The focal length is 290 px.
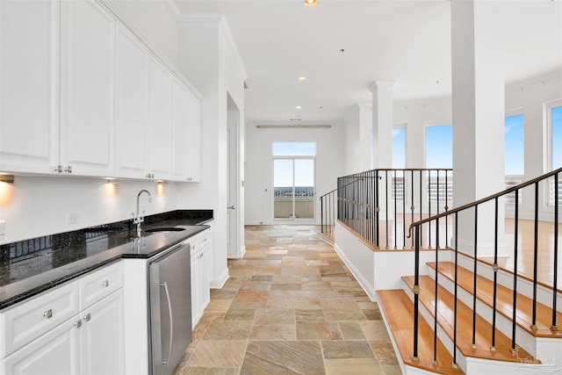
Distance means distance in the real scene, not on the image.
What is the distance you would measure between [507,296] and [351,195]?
3.58 m

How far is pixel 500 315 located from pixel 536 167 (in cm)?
589

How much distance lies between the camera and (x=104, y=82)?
1940mm

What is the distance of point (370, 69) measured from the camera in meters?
5.69

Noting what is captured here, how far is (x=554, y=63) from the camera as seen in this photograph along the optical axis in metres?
5.54

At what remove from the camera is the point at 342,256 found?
546cm

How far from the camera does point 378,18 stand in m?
3.93

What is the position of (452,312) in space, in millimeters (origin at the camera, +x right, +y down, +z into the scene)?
(1487, 1080, 2482)

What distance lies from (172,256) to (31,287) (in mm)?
952

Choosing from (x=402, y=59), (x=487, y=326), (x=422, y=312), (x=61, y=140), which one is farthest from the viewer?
(x=402, y=59)

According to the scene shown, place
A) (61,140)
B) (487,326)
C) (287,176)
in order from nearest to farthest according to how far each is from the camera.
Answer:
(61,140), (487,326), (287,176)

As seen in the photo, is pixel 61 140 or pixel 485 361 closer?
pixel 61 140

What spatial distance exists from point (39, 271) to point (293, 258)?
4.39 meters

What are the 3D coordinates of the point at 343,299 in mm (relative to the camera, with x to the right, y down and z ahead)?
(767, 1373, 3500)

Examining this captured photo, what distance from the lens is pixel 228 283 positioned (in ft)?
13.4

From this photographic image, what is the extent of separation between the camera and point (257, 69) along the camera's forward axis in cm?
558

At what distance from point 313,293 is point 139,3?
12.6 feet

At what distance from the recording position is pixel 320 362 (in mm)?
2299

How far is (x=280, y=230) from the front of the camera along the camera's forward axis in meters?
8.86

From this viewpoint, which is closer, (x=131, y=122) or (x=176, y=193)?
(x=131, y=122)

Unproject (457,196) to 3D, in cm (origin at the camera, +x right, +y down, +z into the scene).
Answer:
(202, 10, 327)

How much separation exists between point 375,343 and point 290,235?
5420mm

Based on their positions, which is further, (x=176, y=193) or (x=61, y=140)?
(x=176, y=193)
